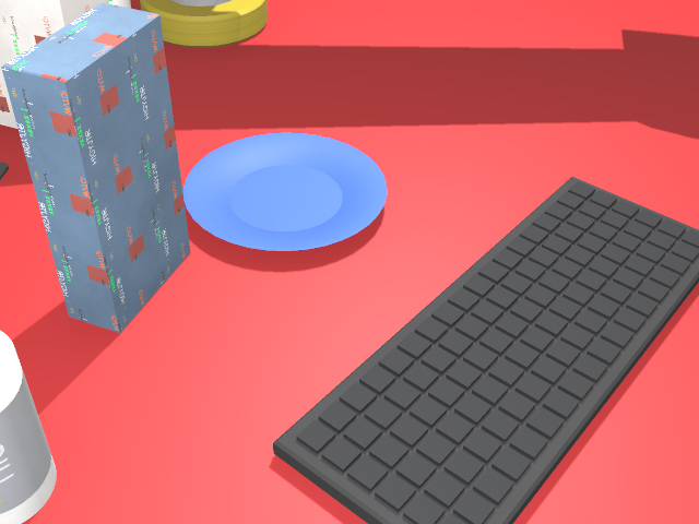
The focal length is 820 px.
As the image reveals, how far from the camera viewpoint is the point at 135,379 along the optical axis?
20.47 inches

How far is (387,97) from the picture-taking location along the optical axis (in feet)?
2.629

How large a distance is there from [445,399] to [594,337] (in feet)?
0.387

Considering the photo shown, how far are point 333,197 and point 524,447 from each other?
0.279 metres

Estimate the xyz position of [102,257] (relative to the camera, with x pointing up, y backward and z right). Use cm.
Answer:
(0.3, -50.6, -15.2)

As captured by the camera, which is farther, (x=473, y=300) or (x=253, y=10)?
(x=253, y=10)

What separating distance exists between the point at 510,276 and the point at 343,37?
0.427 meters

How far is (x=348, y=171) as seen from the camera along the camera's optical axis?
685mm

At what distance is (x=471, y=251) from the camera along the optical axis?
0.625 metres

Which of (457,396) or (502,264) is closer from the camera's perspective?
(457,396)

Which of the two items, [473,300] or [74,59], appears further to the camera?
[473,300]

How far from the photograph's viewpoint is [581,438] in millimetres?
494

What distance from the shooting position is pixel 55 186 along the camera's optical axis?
482mm

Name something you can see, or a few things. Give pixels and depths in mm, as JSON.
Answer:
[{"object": "keyboard", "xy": [500, 367], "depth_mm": 513}, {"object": "plate", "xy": [285, 191], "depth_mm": 671}, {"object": "box", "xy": [103, 159], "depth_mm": 479}]

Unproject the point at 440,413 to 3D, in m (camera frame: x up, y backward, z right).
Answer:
(-0.089, -0.484, 0.054)

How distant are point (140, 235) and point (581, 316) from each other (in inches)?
11.70

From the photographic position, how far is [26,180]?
0.680 meters

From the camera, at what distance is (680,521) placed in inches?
17.82
